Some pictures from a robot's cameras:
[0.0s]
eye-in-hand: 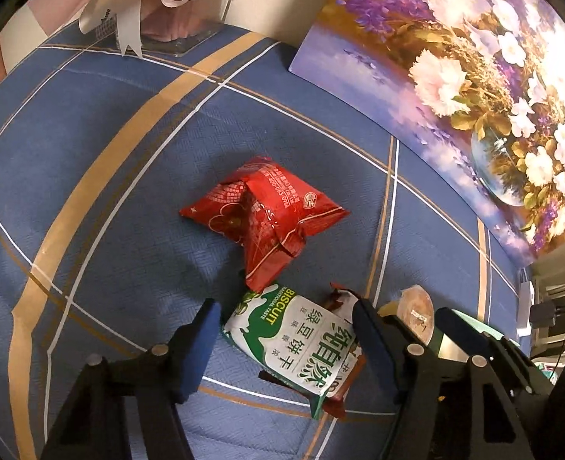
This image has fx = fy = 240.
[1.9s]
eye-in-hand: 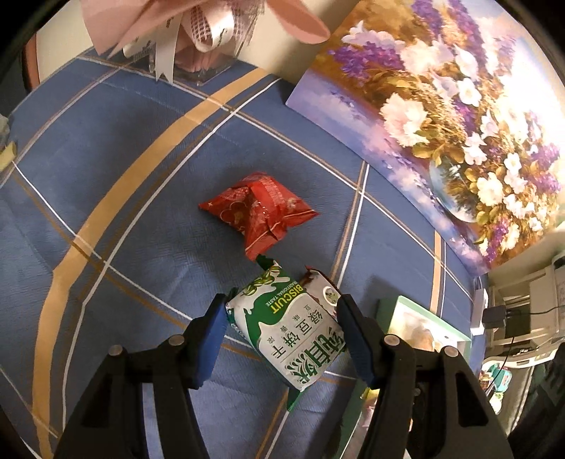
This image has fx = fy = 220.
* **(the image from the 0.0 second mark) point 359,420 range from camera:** 0.133 m
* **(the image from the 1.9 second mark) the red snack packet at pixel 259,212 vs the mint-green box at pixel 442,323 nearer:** the red snack packet
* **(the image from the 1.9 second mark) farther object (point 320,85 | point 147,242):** point 320,85
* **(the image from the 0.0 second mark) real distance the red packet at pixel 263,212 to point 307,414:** 0.137 m
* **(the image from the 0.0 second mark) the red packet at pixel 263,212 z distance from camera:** 0.113 m
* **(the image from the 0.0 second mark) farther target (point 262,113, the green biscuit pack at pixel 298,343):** point 262,113
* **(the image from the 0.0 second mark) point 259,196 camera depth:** 0.113 m
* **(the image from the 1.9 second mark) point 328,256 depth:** 0.223 m
